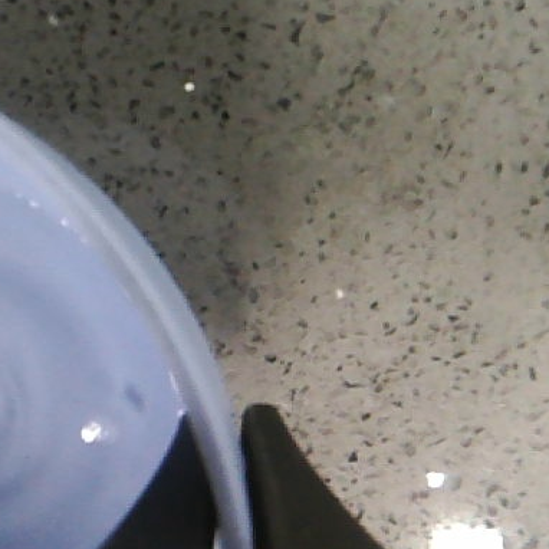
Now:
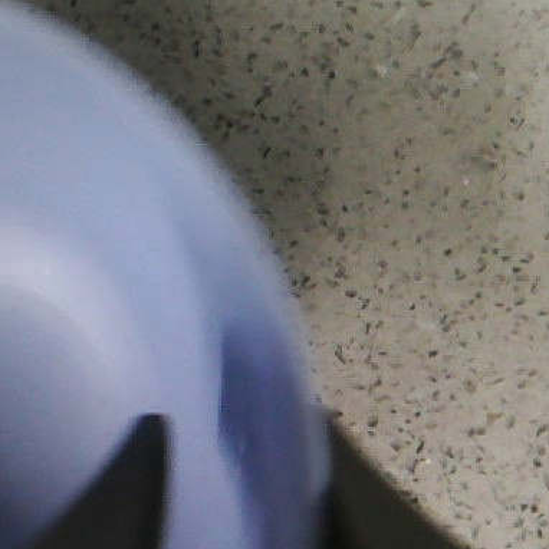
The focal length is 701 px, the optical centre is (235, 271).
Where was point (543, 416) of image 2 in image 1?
[494, 475]
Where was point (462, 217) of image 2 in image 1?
[388, 264]
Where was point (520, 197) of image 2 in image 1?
[455, 235]
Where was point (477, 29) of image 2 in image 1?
[392, 41]
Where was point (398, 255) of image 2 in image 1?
[320, 311]
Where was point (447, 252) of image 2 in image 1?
[375, 304]
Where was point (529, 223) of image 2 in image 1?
[466, 264]
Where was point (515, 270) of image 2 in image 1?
[453, 318]
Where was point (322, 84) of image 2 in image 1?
[218, 126]
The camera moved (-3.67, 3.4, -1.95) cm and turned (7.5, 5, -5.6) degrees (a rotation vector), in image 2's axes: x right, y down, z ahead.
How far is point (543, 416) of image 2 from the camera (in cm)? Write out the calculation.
In image 1: (494, 475)
Lens distortion: small
With the camera's turn undone = (494, 475) rotated by (-7.5, -5, 5.6) degrees = (412, 594)
Parallax in y = 594 - 416 = 178 px
Pixels from centre = 594 - 271 = 323 px
Depth = (focal length * move down - pixels from centre * move ahead) / parallax = (701 * 3.4 - 323 * (-1.95)) / 178 = (2383.4 - (-629.85)) / 178 = 3013.25 / 178 = 16.9 cm
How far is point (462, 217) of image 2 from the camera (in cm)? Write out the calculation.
In image 1: (388, 264)
Lens distortion: small
With the camera's turn undone = (388, 264) rotated by (-7.5, -5, 5.6) degrees = (321, 367)
Parallax in y = 367 - 217 = 150 px
Pixels from centre = 367 - 271 = 96 px
Depth = (focal length * move down - pixels from centre * move ahead) / parallax = (701 * 3.4 - 96 * (-1.95)) / 150 = (2383.4 - (-187.2)) / 150 = 2570.6 / 150 = 17.1 cm
